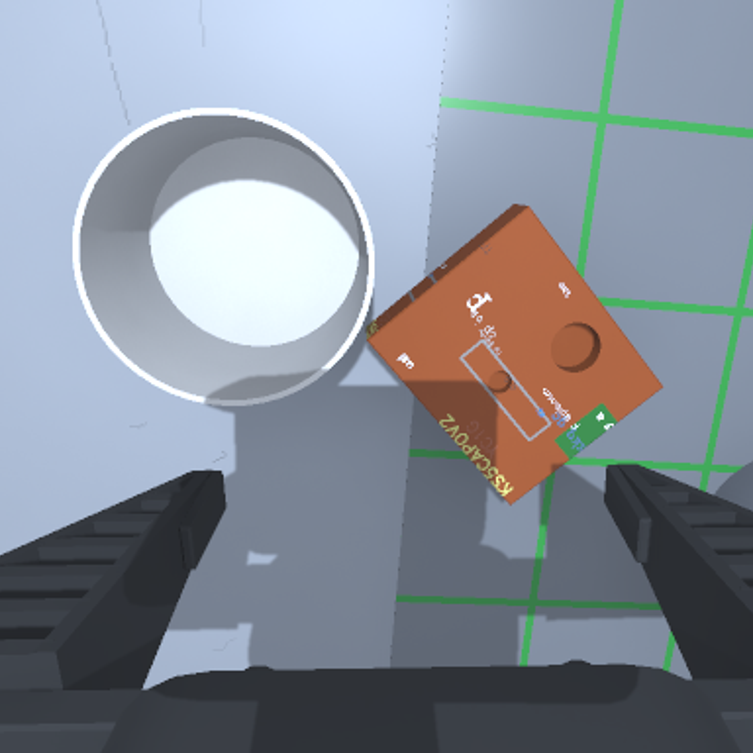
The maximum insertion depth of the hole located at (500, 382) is 0.4 centimetres.
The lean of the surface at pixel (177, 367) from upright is 1 degree.
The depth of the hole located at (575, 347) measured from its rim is 0.6 centimetres.
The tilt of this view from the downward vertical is 15 degrees.
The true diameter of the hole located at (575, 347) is 1.4 centimetres.
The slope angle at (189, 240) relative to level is 0 degrees.
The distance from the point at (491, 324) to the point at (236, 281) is 7.4 centimetres.
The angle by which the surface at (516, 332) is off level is 0 degrees.
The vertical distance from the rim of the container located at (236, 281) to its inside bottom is 4.8 centimetres.
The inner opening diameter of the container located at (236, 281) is 6.2 centimetres.
